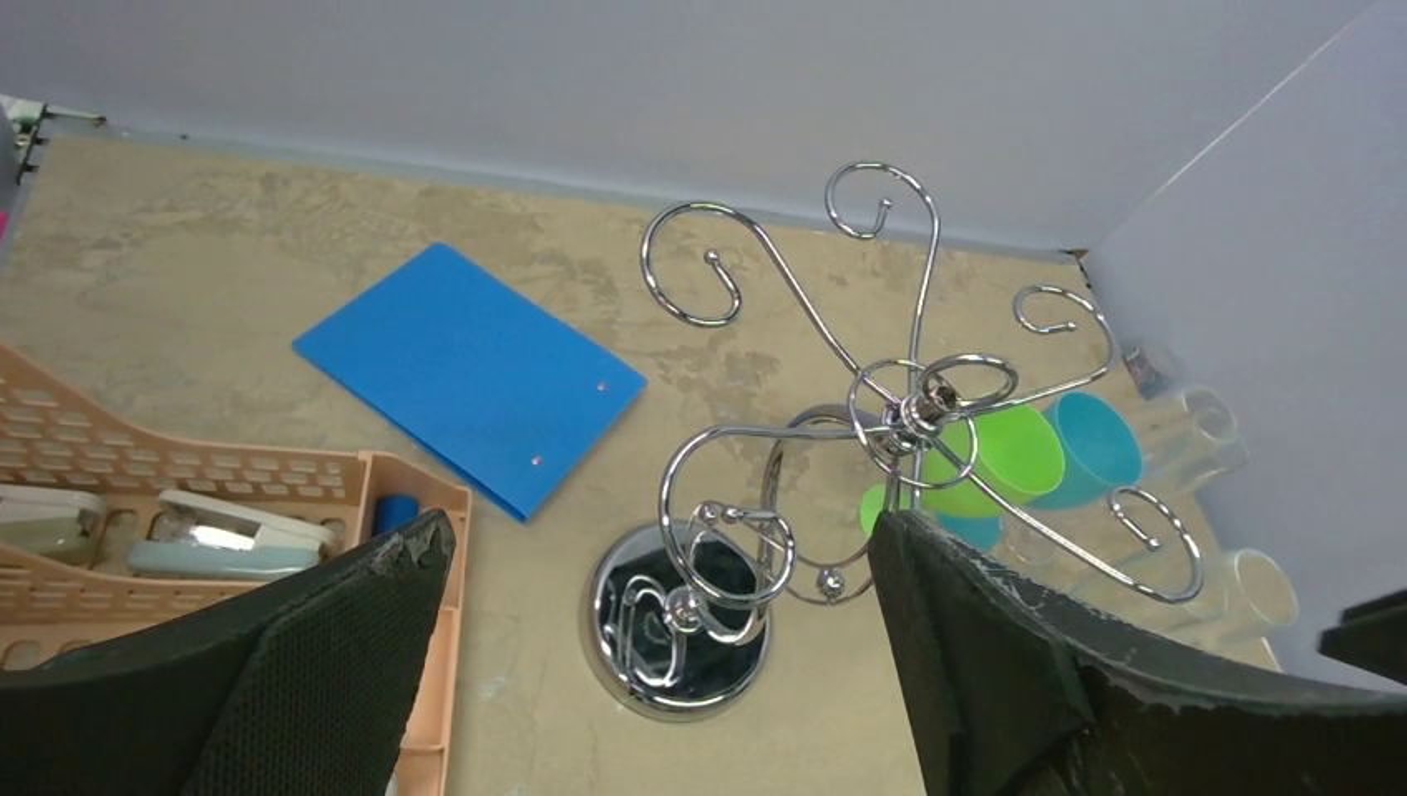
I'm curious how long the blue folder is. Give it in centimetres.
22.6 cm.
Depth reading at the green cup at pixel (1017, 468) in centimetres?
52.3 cm.
